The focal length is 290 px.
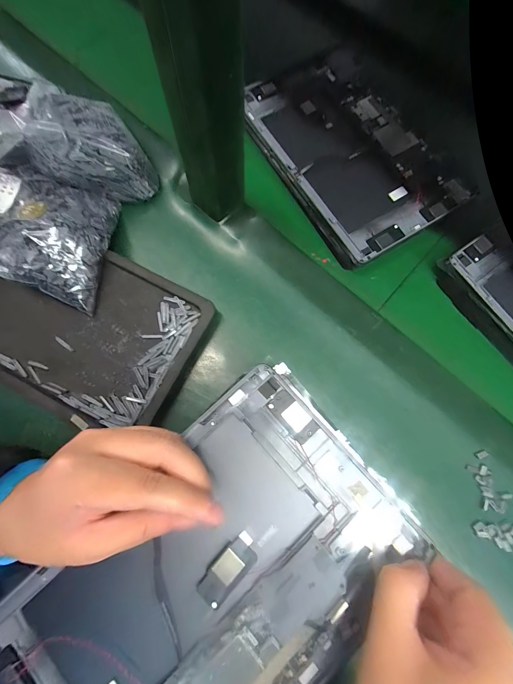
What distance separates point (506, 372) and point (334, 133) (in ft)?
1.039

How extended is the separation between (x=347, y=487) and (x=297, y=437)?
0.156 feet

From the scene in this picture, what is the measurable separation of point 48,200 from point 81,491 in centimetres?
26.6

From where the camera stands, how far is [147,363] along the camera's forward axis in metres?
0.269

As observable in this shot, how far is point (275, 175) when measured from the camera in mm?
300

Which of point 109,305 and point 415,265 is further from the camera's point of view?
point 415,265

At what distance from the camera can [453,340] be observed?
0.979 feet

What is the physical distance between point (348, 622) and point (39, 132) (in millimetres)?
437

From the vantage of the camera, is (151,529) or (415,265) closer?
(151,529)

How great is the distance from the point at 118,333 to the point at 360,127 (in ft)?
1.170

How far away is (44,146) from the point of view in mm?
257

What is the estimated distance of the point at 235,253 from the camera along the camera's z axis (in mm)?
301

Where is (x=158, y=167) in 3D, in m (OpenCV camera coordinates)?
(-0.107, -0.190, 0.310)

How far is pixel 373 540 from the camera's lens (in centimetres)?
19.0

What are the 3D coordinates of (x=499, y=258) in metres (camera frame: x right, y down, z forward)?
(0.250, -0.086, 0.294)

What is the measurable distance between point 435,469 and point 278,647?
0.616 feet

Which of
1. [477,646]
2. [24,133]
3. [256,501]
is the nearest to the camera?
[477,646]

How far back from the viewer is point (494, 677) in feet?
0.405

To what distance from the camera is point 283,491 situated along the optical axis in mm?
197

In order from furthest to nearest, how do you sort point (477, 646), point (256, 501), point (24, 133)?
point (24, 133)
point (256, 501)
point (477, 646)

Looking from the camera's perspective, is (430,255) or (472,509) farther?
(430,255)

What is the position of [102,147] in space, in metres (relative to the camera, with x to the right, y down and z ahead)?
(-0.150, -0.189, 0.278)

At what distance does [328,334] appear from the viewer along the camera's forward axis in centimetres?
28.1
